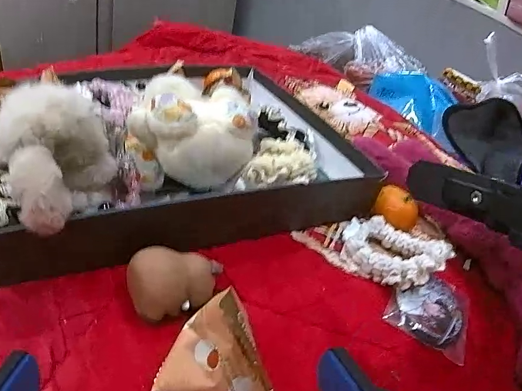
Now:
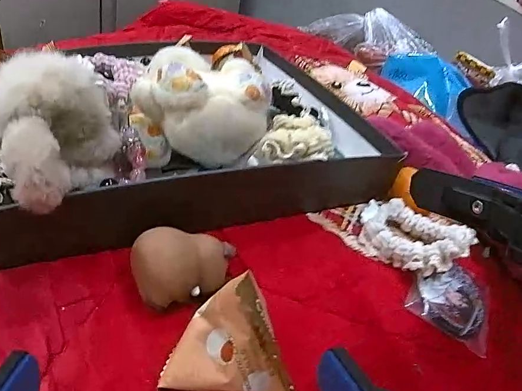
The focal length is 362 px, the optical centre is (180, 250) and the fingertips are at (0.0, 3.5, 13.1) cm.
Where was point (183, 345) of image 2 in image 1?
[174, 354]
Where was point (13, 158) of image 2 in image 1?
[20, 185]
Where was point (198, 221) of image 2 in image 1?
[189, 241]
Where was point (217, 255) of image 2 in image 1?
[205, 273]
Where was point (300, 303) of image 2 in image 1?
[284, 316]
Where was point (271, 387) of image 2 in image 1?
out of view
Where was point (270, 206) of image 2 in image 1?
[257, 226]
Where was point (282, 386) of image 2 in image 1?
[263, 390]
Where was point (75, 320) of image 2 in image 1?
[76, 331]
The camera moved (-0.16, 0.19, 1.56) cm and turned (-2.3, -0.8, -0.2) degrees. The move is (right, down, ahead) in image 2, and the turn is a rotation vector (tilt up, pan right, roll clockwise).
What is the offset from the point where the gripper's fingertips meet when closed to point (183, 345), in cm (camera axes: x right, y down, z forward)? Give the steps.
Match in image 1: (174, 354)
Lens distortion: small
Corrected for the turn = (174, 354) rotated by (2.3, 0.8, 0.2) degrees = (179, 338)
Shift in y = 338 - 345 = -7 px, too small to triangulate
Depth ~ 12.5 cm
Right of the camera = (x - centre x) * depth / focal length = (183 - 180) * 12.5 / 362 = 0.1 cm
Down from the camera = (y - centre y) * depth / focal length = (345 - 250) * 12.5 / 362 = 3.3 cm
From the fingertips = (right, down, depth) - fingertips = (0.1, 3.3, 12.5) - (0.0, 3.5, 13.1) = (0.1, -0.2, -0.6) cm
Would closing now pinch that exact spot? yes
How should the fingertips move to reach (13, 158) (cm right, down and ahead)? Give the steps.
Match in image 1: (20, 185)
Lens distortion: too large to triangulate
Depth ~ 12.3 cm
Right of the camera ~ -6.3 cm
Down from the camera ~ -3.5 cm
From the fingertips = (right, down, depth) - fingertips = (-6.3, -3.5, 12.3) - (0.0, 3.5, 13.1) = (-6.3, -7.0, -0.8) cm
Would closing now pinch that exact spot? no
